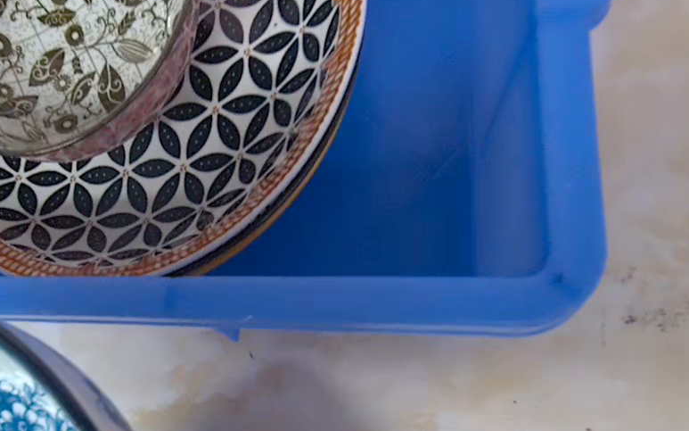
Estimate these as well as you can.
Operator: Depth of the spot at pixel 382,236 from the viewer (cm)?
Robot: Approx. 26.2 centimeters
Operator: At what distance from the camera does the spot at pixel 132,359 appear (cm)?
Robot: Approx. 25.7 centimeters
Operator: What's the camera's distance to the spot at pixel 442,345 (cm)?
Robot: Approx. 25.2 centimeters
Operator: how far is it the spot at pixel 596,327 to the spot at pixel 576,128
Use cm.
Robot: Approx. 10.6 centimeters
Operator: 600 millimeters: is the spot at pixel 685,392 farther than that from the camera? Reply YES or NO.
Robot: NO
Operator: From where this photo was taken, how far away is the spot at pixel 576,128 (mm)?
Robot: Approx. 171 millimeters
